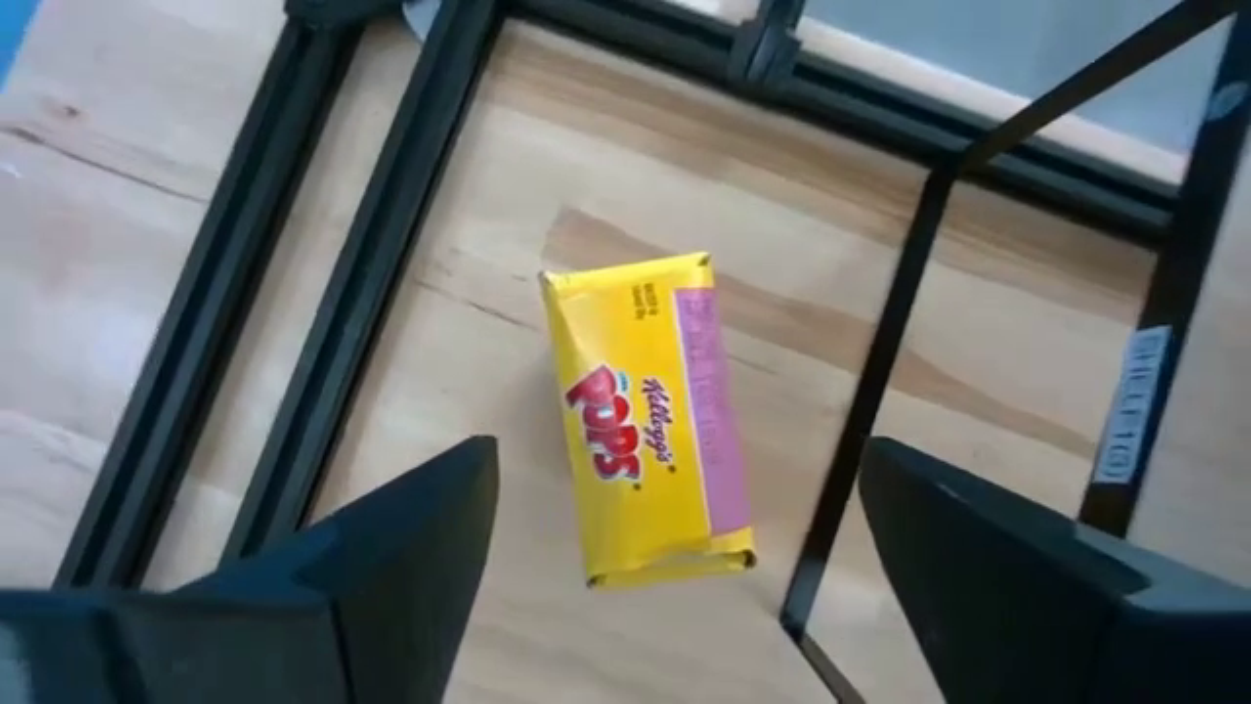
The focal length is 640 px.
Need the yellow cereal box's length. Use centimeters.
7.2 centimetres end to end.
Edge to edge, how wide is the yellow cereal box? Use centimeters.
The yellow cereal box: about 3.8 centimetres.
What's the depth of the yellow cereal box in this frame? Use centimeters.
Depth: 14.5 centimetres.
